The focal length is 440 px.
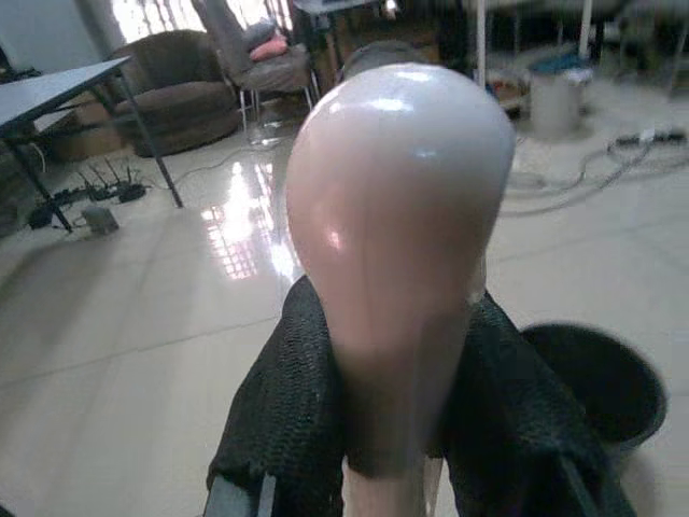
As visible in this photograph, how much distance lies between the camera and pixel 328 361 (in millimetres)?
64

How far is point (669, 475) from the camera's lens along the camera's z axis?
2.317 feet

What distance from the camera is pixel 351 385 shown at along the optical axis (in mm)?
63

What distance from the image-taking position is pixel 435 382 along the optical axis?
0.202 ft

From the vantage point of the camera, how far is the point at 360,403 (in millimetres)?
65

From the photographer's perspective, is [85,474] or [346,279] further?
[85,474]

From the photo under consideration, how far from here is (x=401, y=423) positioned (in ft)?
0.212

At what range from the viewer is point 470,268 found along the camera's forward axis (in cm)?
5.6

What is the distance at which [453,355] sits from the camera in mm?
61

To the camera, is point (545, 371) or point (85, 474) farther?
point (85, 474)

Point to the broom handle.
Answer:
[398,214]

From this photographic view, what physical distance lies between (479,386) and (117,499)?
1022mm

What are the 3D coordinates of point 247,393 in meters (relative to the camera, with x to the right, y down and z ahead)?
(-0.015, 0.019, 0.064)

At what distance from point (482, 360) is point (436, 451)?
0.066 feet

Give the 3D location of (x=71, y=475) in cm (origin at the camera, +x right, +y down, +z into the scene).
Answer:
(-57.9, 44.7, 91.0)

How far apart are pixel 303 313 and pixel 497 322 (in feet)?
0.100

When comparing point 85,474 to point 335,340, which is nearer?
point 335,340
